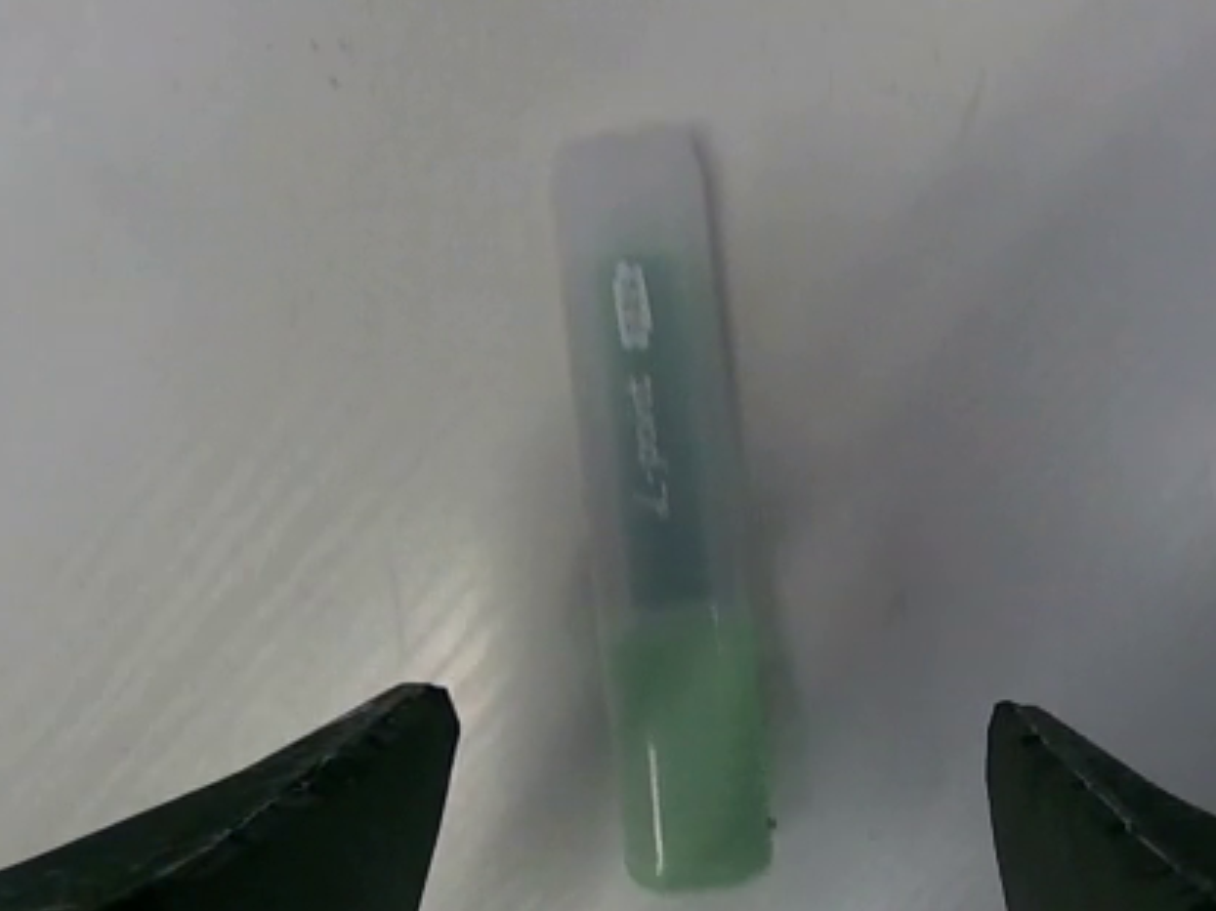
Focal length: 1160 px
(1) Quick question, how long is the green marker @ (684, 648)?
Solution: ~121 mm
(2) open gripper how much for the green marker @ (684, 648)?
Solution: ~24 mm
